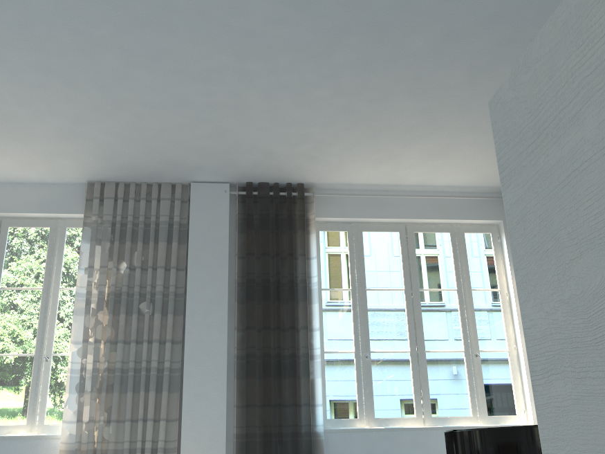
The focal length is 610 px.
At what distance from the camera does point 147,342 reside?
5.39 metres

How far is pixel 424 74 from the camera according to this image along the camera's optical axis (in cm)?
440

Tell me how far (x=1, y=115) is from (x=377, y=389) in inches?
156

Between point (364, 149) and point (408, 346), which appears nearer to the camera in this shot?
point (364, 149)

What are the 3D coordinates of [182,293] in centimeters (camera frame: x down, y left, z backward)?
(61, 111, -563)

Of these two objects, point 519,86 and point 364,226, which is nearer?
point 519,86

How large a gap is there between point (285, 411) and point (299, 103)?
8.75ft

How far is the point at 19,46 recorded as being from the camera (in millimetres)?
3962

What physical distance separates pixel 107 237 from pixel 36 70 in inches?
74.6

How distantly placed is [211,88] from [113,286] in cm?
215

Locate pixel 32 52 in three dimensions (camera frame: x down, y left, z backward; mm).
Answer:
(-1150, 1781, -4018)

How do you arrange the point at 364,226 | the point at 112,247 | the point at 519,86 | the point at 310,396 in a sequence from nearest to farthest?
the point at 519,86, the point at 310,396, the point at 112,247, the point at 364,226

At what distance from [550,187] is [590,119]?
68 millimetres

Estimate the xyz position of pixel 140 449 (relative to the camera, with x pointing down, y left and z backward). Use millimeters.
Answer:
(1839, 1339, -5050)

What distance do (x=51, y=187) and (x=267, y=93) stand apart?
2613 millimetres

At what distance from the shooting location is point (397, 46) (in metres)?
4.08

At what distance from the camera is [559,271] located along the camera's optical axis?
1.52 ft

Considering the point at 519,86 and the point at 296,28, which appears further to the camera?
the point at 296,28

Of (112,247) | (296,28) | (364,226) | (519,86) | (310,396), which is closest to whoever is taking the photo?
(519,86)

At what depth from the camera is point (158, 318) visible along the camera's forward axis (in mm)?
5464

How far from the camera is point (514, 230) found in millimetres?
538

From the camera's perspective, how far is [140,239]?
225 inches

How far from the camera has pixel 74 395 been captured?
204 inches
